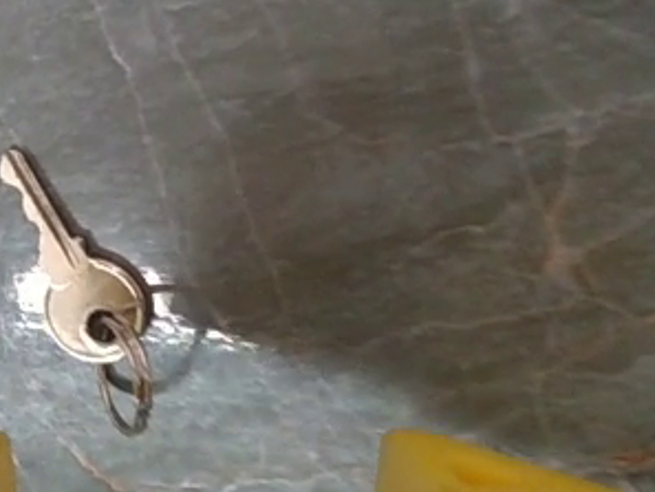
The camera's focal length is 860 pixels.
Operator: Estimate, in the real 3D scene, the distance from the key seen at (69, 279) to the spot at pixel (142, 437).
Robot: 2.5 cm.
Operator: Estimate how far the spot at pixel (111, 431) lies from the spot at pixel (100, 290) in the physical scene.
Robot: 2.2 cm.
Operator: What is the depth value of the key seen at (69, 279)?
Robot: 11.1 cm.
Operator: How much distance separates the camera from the spot at pixel (581, 462)?
Robot: 10.7 cm.
Operator: Report the depth value at the spot at pixel (585, 468).
Robot: 10.7 cm.
Operator: In this picture, how far from the camera is the spot at pixel (391, 228)?
Robot: 10.1 cm.
